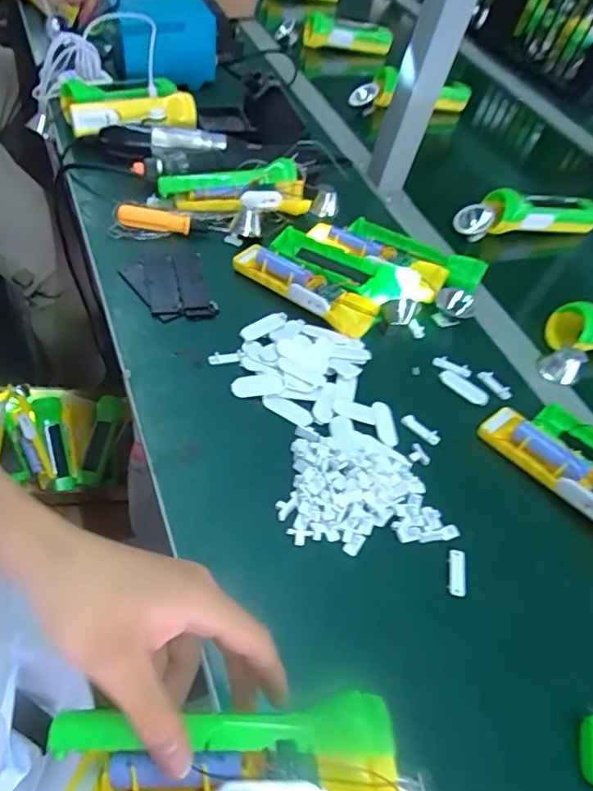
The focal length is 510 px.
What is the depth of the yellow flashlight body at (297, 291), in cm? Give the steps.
Edge pixels: (234, 256), (372, 326)
Real span ≈ 16.3 cm
Span in the image = √((372 - 234)² + (326 - 256)²) = 155 px
Distance = focal length · real span / span in the image = 510 · 16.3 / 155 = 53.6 cm
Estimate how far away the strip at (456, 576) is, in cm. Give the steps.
Edge pixels: (457, 549), (457, 598)
Real span ≈ 3.7 cm
Span in the image = 598 - 549 = 49 px
Distance = focal length · real span / span in the image = 510 · 3.7 / 49 = 38.5 cm
